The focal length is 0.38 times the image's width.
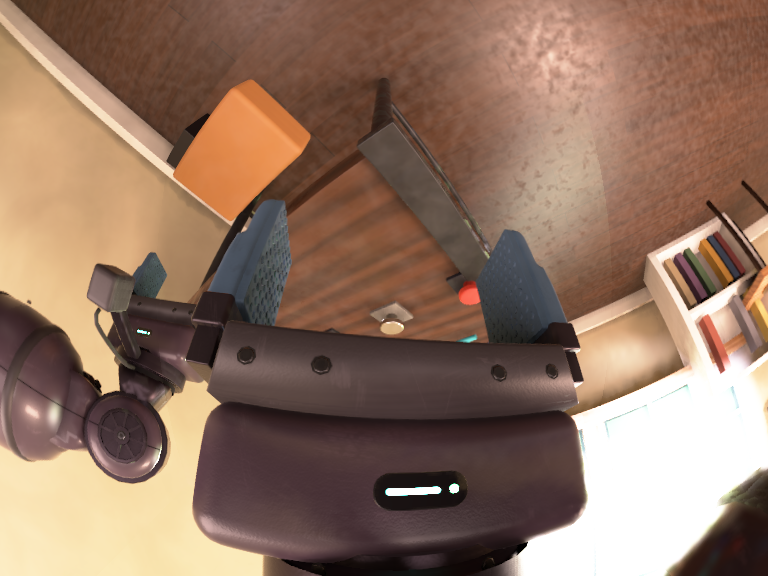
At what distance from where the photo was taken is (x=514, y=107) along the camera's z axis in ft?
2.855

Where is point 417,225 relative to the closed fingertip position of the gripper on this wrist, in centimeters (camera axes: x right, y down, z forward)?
(4.2, -6.5, 25.7)

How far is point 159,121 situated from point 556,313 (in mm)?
1467

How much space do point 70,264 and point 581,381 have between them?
1.197 m

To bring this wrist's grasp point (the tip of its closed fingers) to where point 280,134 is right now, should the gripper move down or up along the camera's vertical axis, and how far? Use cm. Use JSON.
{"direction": "up", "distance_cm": 12.6}

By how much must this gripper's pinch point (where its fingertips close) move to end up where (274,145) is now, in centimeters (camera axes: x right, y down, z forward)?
(-11.0, -11.9, 11.5)

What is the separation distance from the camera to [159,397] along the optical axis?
165 millimetres

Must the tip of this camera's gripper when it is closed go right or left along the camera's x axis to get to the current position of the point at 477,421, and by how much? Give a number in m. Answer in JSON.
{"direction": "right", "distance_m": 0.017}

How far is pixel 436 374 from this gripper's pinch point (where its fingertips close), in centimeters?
7.7

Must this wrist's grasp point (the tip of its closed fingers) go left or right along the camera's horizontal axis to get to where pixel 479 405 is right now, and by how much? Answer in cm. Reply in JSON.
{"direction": "right", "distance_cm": 1.8}

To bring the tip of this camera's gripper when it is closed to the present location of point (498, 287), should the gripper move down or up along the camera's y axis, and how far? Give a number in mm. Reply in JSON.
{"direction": "down", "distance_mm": 19}

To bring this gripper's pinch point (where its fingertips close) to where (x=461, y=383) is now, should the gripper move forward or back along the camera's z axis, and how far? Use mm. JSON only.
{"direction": "back", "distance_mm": 66}

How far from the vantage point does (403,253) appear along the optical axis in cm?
42.8

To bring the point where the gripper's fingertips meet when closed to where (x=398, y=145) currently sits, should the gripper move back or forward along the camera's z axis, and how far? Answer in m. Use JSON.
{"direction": "forward", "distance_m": 0.158}

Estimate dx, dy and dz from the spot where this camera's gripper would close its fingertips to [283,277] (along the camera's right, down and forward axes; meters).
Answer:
(-0.049, 0.015, -0.006)

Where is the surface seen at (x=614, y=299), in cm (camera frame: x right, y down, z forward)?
(183.1, 9.1, 179.7)

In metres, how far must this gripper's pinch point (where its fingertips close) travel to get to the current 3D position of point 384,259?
0.309

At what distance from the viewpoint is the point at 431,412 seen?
0.059m

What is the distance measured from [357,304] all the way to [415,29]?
2.947 feet

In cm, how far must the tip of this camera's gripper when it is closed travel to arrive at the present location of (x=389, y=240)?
28.3
